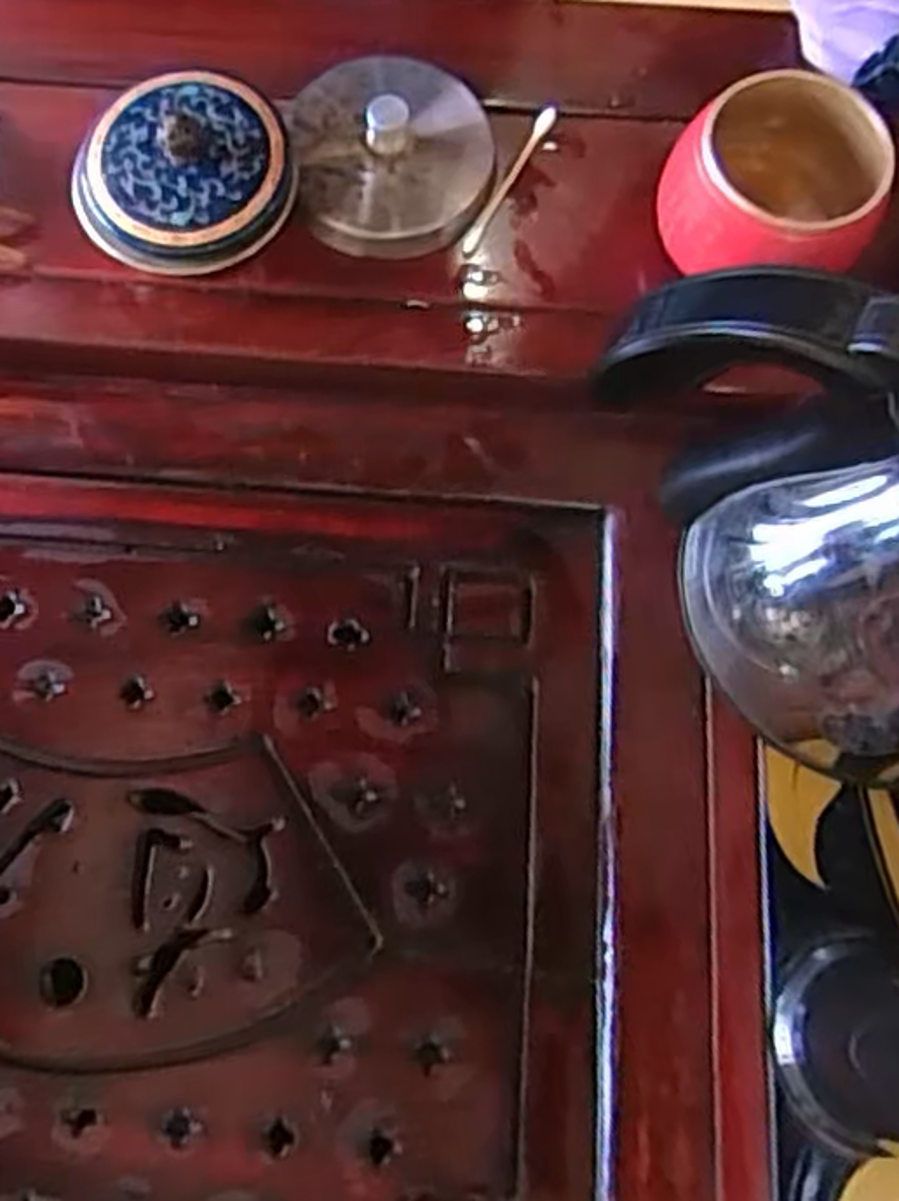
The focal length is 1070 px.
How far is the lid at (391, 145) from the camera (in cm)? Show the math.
Edge pixels: (292, 157), (496, 157)
Physical size ≈ 7.9 cm
Size in pixels = 496 − 292 = 204 px
Distance from the camera = focal length × physical size ÷ size in pixels = 1070 × 7.9 ÷ 204 = 41.4 cm
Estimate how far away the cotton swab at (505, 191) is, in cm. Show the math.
Edge pixels: (555, 107), (462, 260)
Physical size ≈ 7.0 cm
Size in pixels = √((555 − 462)² + (260 − 107)²) = 179 px
Distance from the camera = focal length × physical size ÷ size in pixels = 1070 × 7.0 ÷ 179 = 41.8 cm
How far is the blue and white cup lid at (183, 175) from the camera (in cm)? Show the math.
Edge pixels: (71, 174), (296, 174)
Physical size ≈ 8.1 cm
Size in pixels = 296 − 71 = 225 px
Distance from the camera = focal length × physical size ÷ size in pixels = 1070 × 8.1 ÷ 225 = 38.5 cm
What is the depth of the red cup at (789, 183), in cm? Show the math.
Edge pixels: (659, 175), (895, 175)
Physical size ≈ 8.4 cm
Size in pixels = 895 − 659 = 236 px
Distance from the camera = focal length × physical size ÷ size in pixels = 1070 × 8.4 ÷ 236 = 38.1 cm
